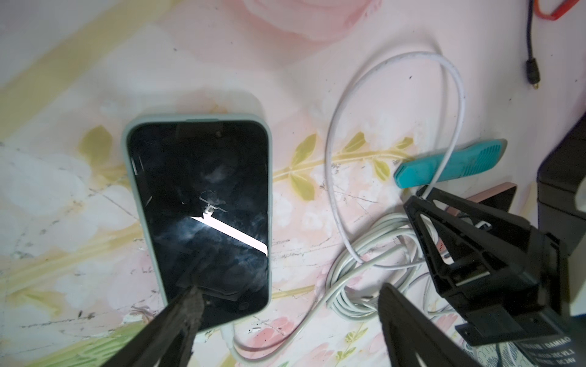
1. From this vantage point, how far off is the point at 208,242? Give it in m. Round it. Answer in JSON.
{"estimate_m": 0.13}
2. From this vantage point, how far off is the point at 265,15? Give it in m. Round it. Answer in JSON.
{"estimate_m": 0.11}
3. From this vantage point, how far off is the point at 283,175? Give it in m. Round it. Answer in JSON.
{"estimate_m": 0.15}
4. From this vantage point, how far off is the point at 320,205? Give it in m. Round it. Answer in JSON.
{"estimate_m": 0.17}
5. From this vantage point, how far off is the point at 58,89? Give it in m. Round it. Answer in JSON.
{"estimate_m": 0.09}
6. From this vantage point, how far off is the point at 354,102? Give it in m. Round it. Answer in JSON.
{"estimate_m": 0.15}
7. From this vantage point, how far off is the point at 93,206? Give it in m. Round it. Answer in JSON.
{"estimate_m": 0.11}
